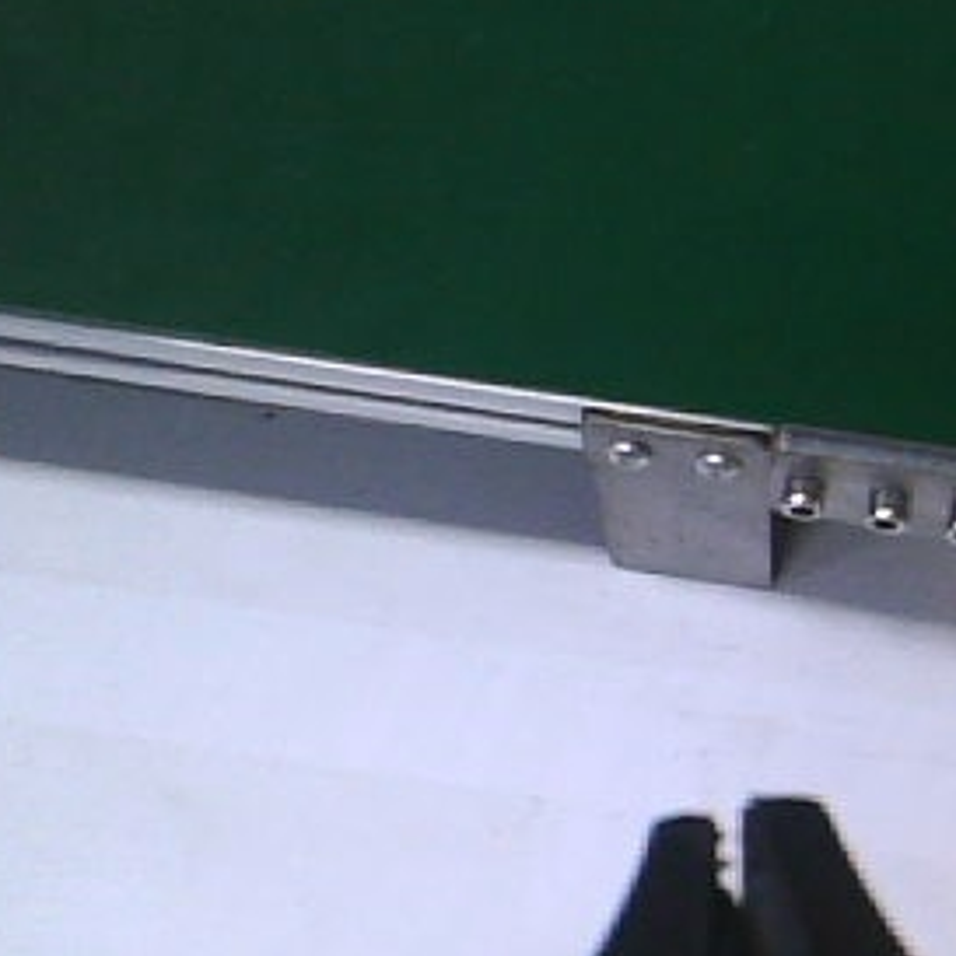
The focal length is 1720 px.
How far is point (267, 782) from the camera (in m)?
0.34
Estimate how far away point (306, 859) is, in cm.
33.0
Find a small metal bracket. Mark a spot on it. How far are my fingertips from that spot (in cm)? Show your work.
Where the fingertips would meet: pixel (768, 948), depth ≈ 11.7 cm
Small metal bracket: pixel (684, 495), depth ≈ 31.0 cm
Ahead = object depth - fingertip depth = 31.0 - 11.7 = 19.3 cm
Right of the fingertips ≈ -1.0 cm
Down from the fingertips ≈ -2.8 cm
Total distance = √(ahead² + right² + down²) = √(19.3² + (-1.0)² + (-2.8)²) = 19.5 cm
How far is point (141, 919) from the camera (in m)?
0.33
